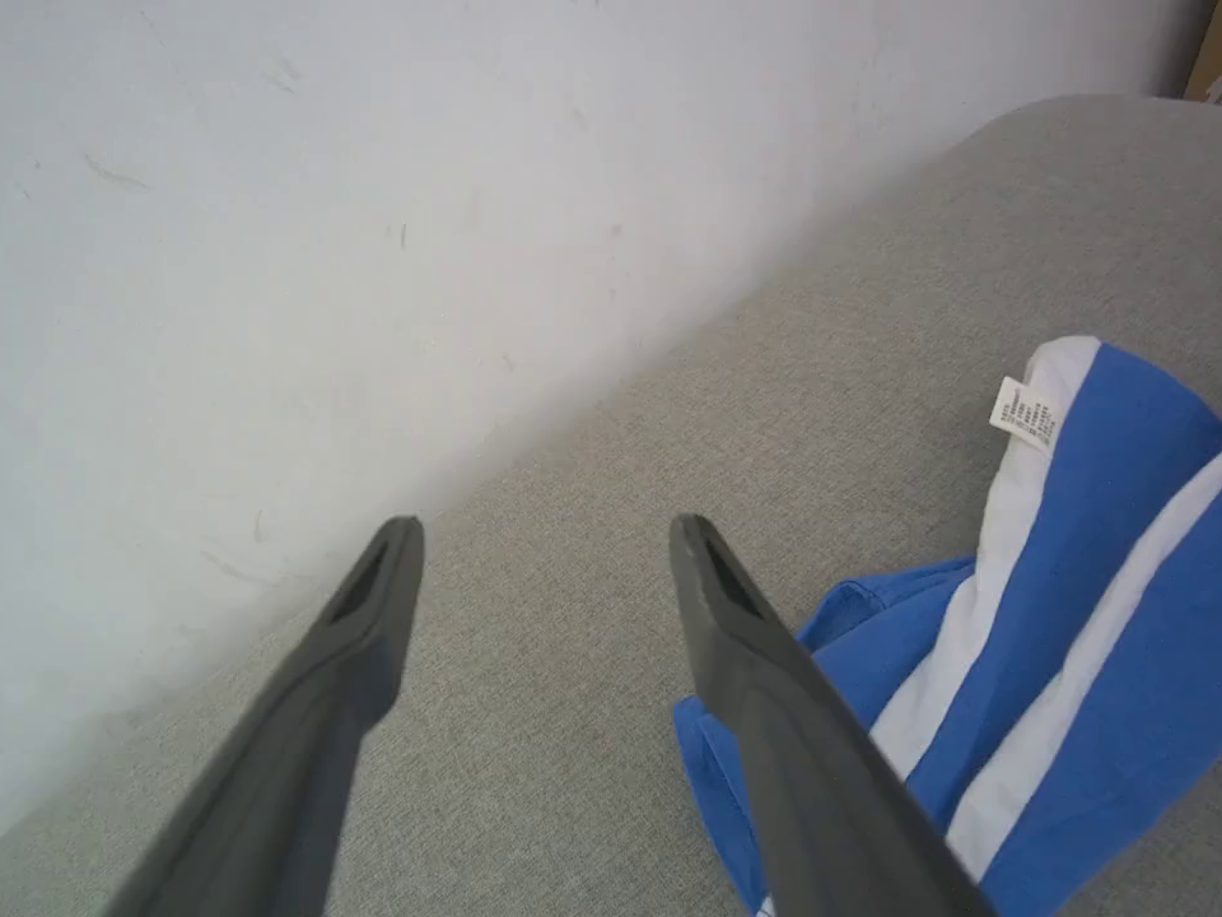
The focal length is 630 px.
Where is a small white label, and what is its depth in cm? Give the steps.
Pixel: (1024, 412)
Opposite edges: (997, 399), (1057, 430)
Size in the image = √((1057 − 997)² + (430 − 399)²) = 68 px
Actual size ≈ 2.5 cm
Depth = focal length × actual size ÷ size in the image = 630 × 2.5 ÷ 68 = 23.2 cm
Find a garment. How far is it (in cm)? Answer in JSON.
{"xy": [1058, 666], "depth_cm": 20.1}
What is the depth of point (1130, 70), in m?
0.78
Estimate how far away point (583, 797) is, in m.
0.25
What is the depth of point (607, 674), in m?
0.28
